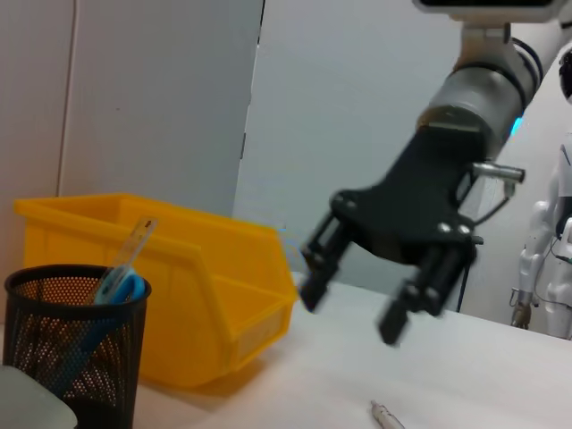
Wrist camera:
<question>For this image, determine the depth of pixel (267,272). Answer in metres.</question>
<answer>0.52</answer>
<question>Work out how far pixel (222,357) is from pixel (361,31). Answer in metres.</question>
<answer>0.62</answer>
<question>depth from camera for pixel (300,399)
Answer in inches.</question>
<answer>18</answer>
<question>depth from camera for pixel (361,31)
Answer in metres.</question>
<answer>0.86</answer>
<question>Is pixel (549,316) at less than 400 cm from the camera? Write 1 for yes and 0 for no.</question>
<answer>1</answer>
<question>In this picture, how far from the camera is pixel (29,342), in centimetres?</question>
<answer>30</answer>
